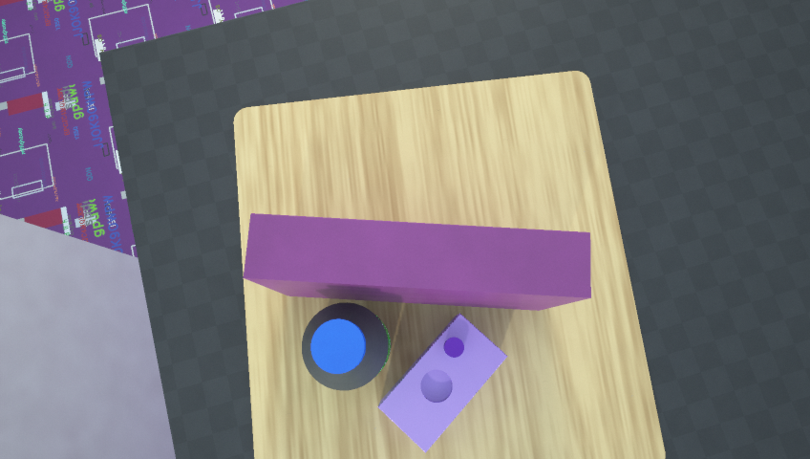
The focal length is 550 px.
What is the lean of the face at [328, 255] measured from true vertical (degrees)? 90
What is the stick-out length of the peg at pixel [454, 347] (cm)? 0.6
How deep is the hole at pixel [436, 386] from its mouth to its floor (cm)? 0.7
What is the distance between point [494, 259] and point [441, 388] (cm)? 12.2
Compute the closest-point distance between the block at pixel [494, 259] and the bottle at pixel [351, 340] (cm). 0.8
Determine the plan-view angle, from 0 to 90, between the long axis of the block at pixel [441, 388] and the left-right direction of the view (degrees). 48
